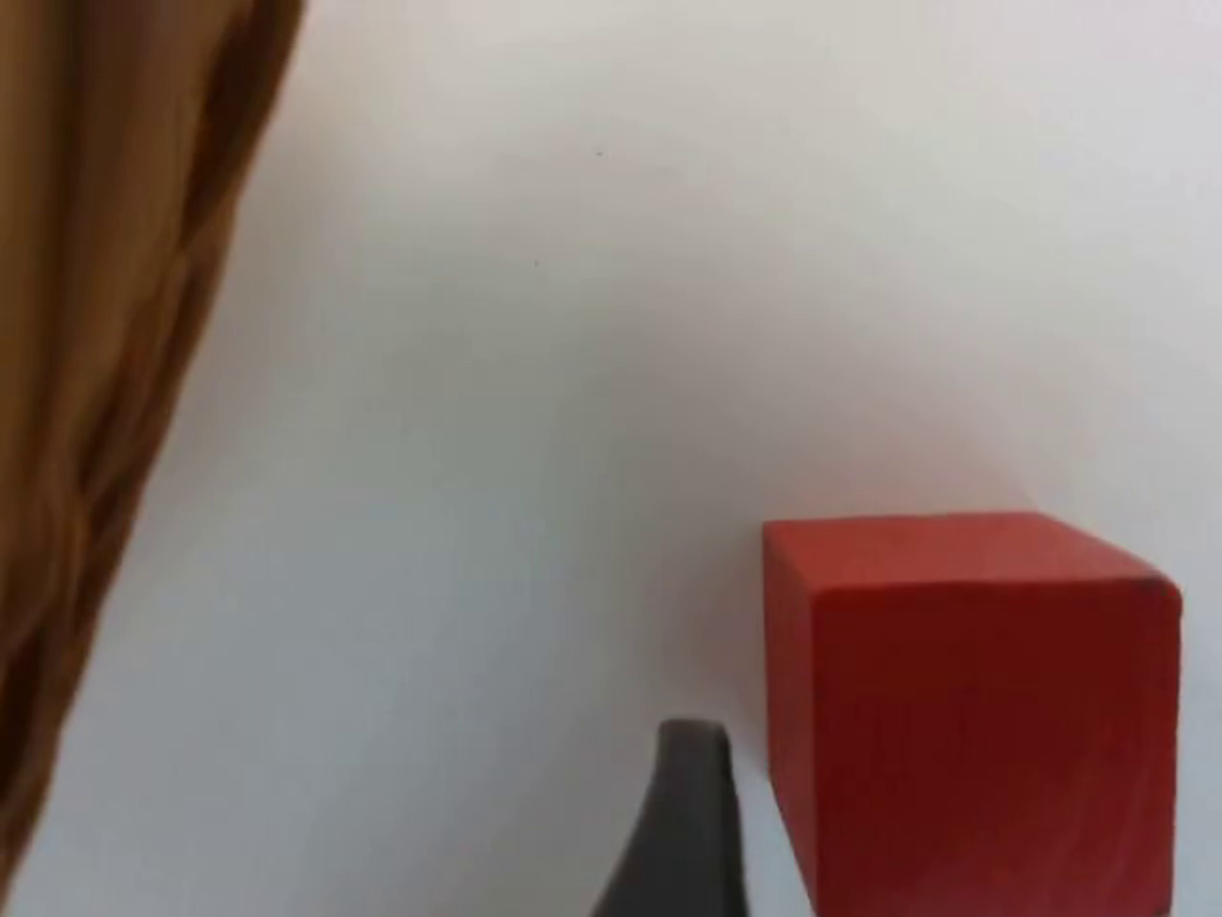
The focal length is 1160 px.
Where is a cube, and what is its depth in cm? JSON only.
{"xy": [974, 709], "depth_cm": 15.0}
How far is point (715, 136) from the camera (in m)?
0.190
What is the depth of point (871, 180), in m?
0.191
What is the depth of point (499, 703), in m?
0.204
